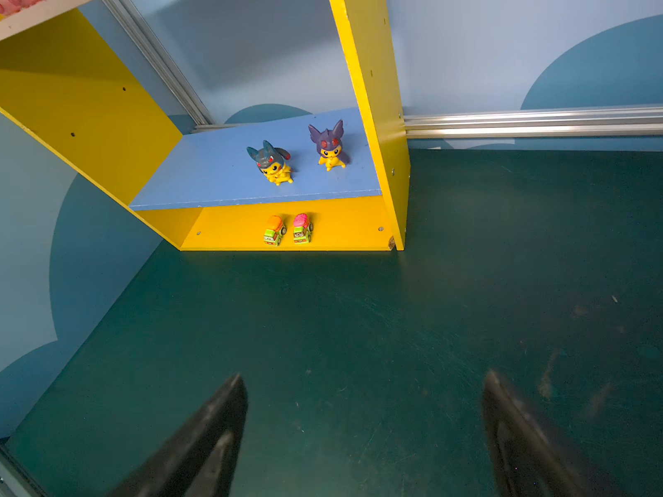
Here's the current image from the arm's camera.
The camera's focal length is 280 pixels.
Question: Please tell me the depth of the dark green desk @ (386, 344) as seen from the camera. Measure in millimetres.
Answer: 404 mm.

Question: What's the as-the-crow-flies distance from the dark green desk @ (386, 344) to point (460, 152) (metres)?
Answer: 0.396 m.

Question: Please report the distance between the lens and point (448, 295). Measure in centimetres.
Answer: 40.9 cm.

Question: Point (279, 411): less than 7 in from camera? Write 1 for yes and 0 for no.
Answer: 0

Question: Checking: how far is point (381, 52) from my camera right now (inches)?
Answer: 13.1 in.

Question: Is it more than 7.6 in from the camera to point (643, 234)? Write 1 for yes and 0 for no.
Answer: 1

